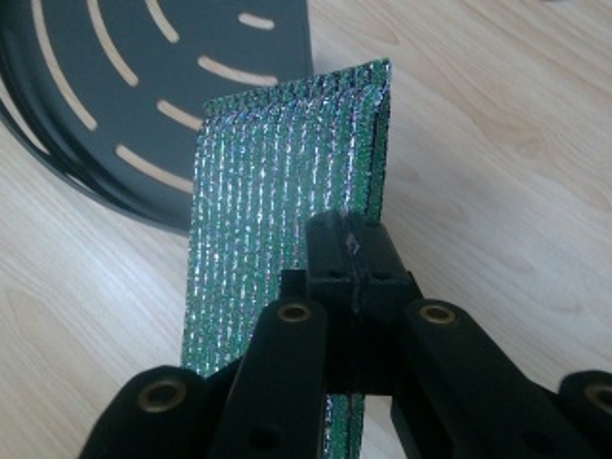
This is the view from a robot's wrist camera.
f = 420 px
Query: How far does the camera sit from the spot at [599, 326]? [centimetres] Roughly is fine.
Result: 24 cm
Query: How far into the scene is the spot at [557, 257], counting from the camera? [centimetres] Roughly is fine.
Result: 24 cm
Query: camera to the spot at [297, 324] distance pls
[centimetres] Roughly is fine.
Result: 7 cm
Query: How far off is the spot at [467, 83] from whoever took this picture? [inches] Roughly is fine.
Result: 10 in
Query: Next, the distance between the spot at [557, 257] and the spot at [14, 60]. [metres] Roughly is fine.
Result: 0.38 m
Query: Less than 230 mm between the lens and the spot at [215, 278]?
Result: Yes
